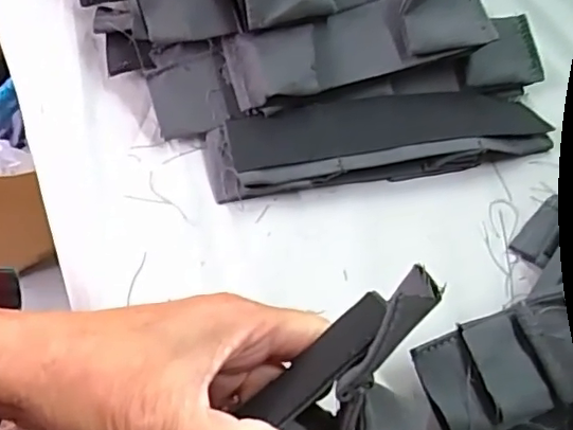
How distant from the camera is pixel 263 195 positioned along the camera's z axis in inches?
13.01

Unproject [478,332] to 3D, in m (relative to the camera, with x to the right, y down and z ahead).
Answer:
(0.084, 0.051, 0.267)

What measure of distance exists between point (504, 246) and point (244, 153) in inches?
5.81

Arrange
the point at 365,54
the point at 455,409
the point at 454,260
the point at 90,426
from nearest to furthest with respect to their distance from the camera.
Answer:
the point at 90,426
the point at 455,409
the point at 454,260
the point at 365,54

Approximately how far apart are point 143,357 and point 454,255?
0.592 ft

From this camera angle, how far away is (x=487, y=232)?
32.4cm

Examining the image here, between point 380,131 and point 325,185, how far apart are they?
44mm

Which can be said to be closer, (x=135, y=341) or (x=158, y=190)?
(x=135, y=341)

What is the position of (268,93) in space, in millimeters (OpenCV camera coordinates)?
(-10, -66, 331)

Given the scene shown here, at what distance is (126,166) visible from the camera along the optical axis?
34.1cm

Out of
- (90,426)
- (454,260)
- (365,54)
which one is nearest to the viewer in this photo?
(90,426)

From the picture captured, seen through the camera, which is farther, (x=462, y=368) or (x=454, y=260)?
(x=454, y=260)

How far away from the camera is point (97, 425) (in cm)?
19.6

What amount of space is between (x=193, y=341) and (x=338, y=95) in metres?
0.190

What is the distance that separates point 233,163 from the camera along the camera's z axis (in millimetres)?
328

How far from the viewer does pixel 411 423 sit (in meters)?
0.219

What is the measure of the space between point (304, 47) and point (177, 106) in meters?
0.079

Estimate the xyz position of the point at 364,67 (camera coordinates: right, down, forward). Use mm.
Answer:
(45, -85, 349)

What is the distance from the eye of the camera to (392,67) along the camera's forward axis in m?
0.350

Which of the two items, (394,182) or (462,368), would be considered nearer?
(462,368)

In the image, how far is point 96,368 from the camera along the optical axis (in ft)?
0.652

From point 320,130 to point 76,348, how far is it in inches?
7.40

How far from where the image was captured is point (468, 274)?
31.5cm
